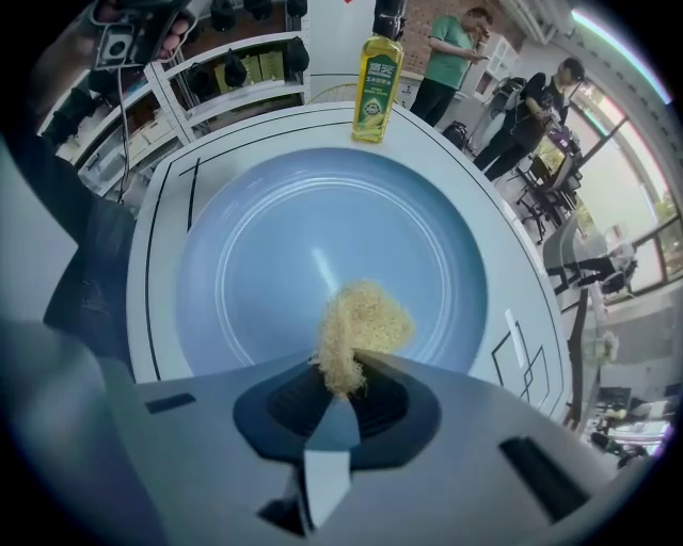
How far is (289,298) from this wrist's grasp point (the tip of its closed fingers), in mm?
50

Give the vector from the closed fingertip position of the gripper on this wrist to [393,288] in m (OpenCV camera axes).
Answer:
(0.052, -0.036, 0.027)

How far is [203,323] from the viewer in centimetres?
10.3

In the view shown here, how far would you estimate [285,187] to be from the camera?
15.5cm

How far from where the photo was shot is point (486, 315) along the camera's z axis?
0.098 metres

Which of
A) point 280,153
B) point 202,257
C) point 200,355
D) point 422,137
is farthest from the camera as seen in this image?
point 422,137

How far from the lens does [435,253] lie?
139 millimetres

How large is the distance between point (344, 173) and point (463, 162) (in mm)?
254

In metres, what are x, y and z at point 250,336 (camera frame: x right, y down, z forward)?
(-0.071, 0.054, 0.113)

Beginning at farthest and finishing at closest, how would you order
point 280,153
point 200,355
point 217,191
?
point 280,153, point 217,191, point 200,355

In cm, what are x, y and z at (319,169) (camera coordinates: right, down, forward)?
(-2.3, -11.0, 16.0)

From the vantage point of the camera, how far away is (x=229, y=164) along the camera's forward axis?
186 mm

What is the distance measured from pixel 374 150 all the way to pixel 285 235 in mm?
186

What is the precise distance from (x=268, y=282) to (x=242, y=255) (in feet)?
0.119

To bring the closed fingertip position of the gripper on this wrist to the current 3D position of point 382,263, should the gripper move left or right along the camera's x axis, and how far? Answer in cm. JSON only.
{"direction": "right", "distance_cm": 4.5}

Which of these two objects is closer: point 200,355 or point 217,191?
point 200,355

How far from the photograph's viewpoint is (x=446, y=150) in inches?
9.16

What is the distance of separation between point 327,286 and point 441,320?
3.95 inches

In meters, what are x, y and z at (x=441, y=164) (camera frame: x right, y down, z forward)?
(0.165, -0.171, 0.211)

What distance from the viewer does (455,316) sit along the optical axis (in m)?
0.113

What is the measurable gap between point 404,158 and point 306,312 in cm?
25.1

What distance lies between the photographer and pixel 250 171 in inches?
5.26

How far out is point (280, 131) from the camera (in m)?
0.218

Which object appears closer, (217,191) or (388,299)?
(388,299)

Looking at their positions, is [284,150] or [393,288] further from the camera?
[284,150]

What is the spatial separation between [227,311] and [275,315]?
42 millimetres
